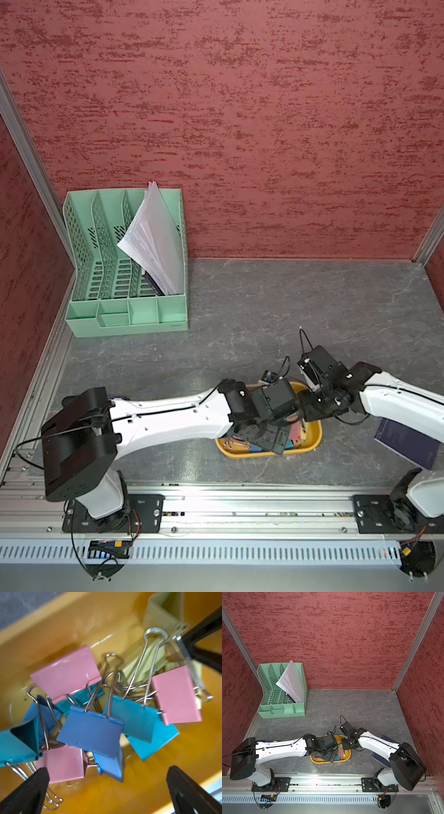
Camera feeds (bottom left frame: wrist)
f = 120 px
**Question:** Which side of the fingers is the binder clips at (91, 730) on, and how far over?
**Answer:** left 1.4 cm

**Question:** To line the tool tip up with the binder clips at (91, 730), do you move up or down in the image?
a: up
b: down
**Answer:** a: up

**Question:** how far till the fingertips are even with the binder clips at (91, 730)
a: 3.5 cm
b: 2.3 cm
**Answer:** b: 2.3 cm

